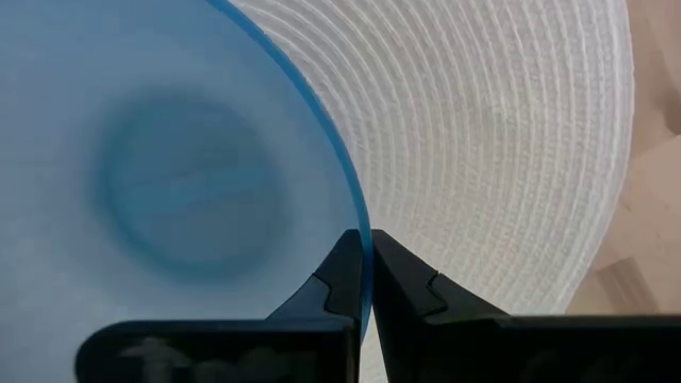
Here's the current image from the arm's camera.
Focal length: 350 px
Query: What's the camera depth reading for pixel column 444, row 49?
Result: The scene depth at pixel column 444, row 49 is 14.5 cm.
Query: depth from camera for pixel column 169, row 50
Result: Relative to the camera, pixel column 169, row 50 sits at a depth of 13.4 cm.
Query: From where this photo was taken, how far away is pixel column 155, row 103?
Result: From where the picture was taken, pixel column 155, row 103 is about 14.6 cm away.
